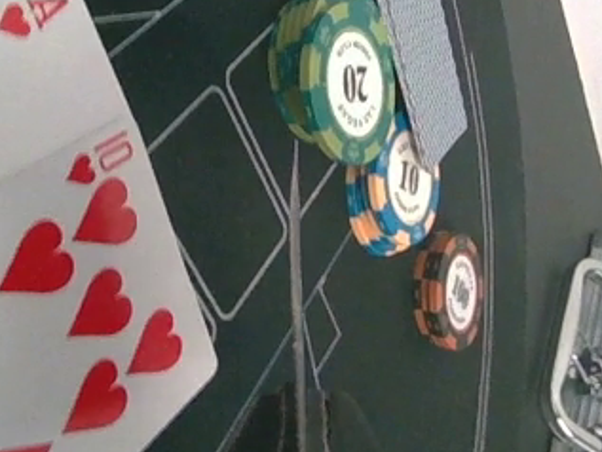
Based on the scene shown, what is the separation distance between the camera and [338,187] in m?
0.213

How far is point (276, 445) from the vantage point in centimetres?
7.6

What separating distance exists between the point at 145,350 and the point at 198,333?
1.6 cm

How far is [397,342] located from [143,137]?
0.406 ft

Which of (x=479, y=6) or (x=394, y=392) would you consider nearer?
(x=394, y=392)

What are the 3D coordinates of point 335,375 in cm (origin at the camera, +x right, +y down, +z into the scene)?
(0.9, 4.1, 21.1)

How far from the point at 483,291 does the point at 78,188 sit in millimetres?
206

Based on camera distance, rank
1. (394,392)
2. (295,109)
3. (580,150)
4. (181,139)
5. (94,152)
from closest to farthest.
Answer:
(94,152), (181,139), (295,109), (394,392), (580,150)

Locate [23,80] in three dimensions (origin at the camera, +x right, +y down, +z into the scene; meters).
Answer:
(-0.048, -0.025, 0.126)

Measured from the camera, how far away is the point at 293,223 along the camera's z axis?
19.0cm

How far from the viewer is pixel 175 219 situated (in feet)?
0.518

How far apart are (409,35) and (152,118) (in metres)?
0.099

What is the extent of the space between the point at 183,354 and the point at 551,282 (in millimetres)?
276

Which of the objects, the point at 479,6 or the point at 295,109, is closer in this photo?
the point at 295,109

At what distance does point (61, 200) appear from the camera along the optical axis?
0.436ft

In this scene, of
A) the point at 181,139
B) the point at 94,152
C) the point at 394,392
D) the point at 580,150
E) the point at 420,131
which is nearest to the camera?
the point at 94,152

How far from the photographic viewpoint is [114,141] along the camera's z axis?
0.143m

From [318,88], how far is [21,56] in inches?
2.65

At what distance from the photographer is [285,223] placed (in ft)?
0.628

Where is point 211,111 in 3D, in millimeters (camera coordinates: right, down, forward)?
(-20, -26, 167)

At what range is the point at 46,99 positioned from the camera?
0.130 meters

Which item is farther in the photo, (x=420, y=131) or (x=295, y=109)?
(x=420, y=131)

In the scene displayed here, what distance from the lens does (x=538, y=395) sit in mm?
363
